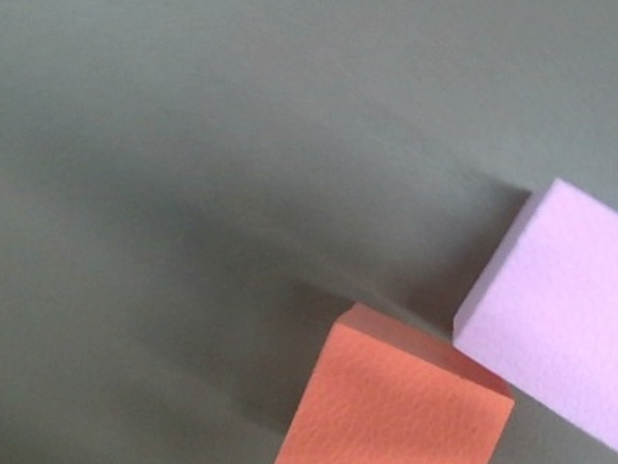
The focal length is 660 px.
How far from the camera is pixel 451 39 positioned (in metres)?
0.251

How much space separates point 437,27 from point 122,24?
0.126m

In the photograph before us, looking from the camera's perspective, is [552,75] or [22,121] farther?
[22,121]

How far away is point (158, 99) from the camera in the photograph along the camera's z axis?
0.274m

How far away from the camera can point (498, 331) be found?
0.190 m

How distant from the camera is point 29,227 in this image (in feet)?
0.932

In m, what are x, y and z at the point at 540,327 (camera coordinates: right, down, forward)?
(0.069, 0.028, 0.188)

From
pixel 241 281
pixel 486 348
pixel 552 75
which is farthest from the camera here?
pixel 241 281

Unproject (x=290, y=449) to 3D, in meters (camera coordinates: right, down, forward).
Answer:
(-0.005, 0.067, 0.202)

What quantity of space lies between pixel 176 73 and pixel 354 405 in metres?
0.152

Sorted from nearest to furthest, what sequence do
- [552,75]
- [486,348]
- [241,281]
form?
[486,348] → [552,75] → [241,281]

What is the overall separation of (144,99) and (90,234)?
59 mm

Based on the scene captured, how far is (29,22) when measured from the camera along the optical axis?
0.932ft

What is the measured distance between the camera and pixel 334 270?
260 millimetres

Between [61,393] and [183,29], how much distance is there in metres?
0.157

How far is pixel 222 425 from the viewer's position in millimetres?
268

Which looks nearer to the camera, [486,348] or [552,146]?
[486,348]

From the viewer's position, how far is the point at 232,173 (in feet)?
0.878

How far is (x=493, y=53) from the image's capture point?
0.248 meters

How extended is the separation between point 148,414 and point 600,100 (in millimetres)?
218

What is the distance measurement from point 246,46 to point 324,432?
0.502 ft

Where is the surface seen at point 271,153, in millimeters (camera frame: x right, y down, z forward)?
(-14, -31, 264)

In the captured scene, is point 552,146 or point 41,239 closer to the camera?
point 552,146
